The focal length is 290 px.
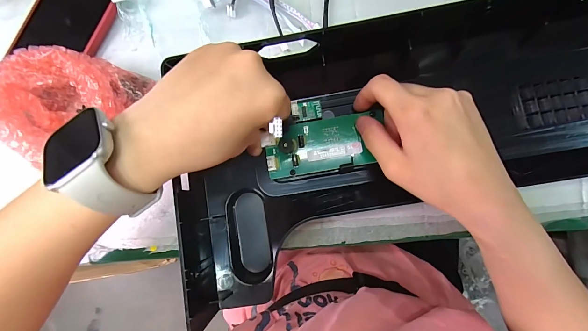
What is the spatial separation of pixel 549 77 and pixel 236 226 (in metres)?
0.30

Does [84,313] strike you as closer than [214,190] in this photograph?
No

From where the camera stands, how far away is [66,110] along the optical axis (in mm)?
278

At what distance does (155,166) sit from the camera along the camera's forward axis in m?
0.16

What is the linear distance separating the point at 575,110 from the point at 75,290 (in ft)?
4.46

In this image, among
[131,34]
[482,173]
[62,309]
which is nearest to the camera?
[482,173]

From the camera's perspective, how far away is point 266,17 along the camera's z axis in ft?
0.93

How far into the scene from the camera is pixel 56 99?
27.7cm

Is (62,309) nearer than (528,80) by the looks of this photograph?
No

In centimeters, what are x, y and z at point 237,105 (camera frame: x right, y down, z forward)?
(-3.3, -3.5, 16.7)

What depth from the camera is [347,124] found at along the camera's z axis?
0.846ft

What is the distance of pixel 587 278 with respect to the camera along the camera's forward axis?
789 mm

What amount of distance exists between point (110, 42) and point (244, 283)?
27.1 cm

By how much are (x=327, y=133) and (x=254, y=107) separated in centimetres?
10.3

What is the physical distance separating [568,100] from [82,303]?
1.37 m

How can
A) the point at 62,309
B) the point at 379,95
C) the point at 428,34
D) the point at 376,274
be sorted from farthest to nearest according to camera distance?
the point at 62,309 > the point at 376,274 > the point at 428,34 > the point at 379,95

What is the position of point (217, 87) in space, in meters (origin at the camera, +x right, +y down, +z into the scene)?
(-0.044, -0.045, 0.166)

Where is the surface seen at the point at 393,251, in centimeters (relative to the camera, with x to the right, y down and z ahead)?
(13.3, 11.6, 38.3)

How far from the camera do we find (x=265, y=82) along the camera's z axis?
171 millimetres

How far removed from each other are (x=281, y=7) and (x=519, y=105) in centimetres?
23.6

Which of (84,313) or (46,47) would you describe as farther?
(84,313)

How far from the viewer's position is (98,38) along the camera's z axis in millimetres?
287

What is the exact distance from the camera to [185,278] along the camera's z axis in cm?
19.2
